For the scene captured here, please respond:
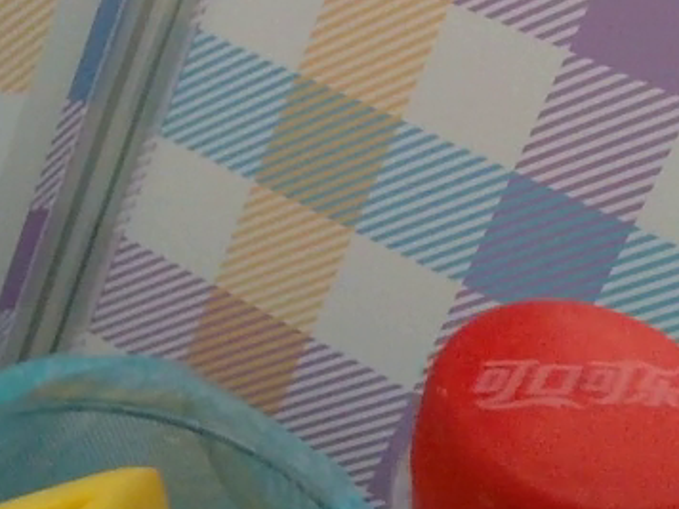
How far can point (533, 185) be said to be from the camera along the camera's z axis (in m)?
0.500

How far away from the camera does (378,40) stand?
526 millimetres

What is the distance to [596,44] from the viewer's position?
474mm

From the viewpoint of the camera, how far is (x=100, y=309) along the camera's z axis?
2.083 ft

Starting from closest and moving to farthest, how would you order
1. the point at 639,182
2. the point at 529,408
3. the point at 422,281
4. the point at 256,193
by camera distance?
the point at 529,408 → the point at 639,182 → the point at 422,281 → the point at 256,193

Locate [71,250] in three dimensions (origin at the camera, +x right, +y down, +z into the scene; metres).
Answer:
(-0.207, -0.003, 0.602)

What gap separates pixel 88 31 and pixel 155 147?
10.1cm

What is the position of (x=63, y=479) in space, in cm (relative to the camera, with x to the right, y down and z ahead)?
(-16.8, 13.8, 47.9)

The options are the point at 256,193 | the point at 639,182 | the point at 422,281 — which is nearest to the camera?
the point at 639,182

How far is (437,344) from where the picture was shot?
53.8cm

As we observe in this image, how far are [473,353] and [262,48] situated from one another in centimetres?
51.4

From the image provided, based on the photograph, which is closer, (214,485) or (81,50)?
(214,485)

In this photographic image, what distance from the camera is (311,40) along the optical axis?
1.782 ft

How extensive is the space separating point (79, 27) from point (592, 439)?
0.534 m

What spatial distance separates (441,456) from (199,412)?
0.449 metres

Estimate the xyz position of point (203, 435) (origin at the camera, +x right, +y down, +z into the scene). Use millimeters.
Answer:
(-88, 117, 501)

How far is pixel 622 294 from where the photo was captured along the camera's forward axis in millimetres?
488

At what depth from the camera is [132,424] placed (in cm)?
48.9

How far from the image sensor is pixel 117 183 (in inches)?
23.56

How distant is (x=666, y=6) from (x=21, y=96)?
16.84 inches

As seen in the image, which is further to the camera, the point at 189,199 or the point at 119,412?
the point at 189,199

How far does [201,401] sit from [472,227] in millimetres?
215

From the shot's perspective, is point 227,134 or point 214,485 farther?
point 227,134
